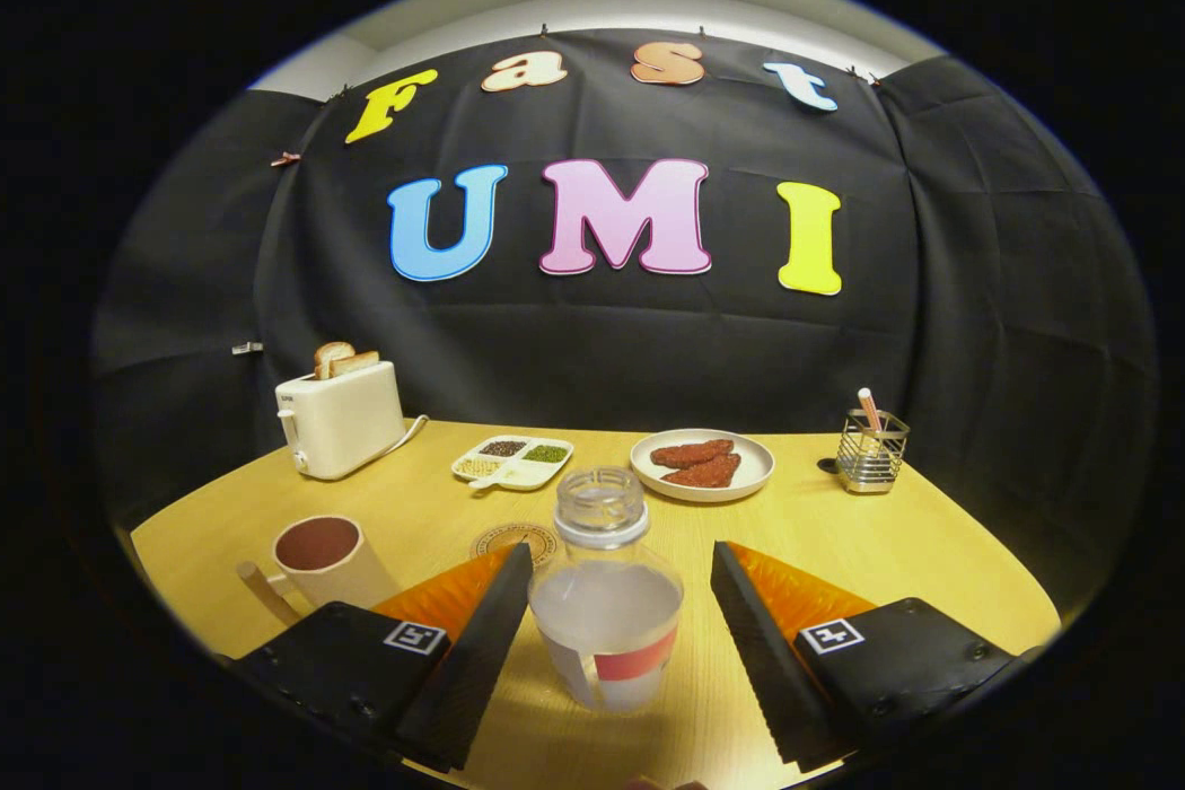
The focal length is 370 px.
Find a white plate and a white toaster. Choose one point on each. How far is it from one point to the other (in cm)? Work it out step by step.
White plate: at (748, 489), depth ≈ 38.5 cm
White toaster: at (342, 421), depth ≈ 42.4 cm
Gap in the image plane ≈ 56.1 cm
Depth gap = 42.4 - 38.5 = 3.9 cm
Distance = √(gap in the image plane² + depth gap²) = √(56.1² + 3.9²) = 56.2 cm
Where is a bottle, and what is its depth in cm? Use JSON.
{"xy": [607, 585], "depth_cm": 11.4}
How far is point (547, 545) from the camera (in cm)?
29.9
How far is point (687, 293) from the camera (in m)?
0.69
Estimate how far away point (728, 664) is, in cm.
16.8
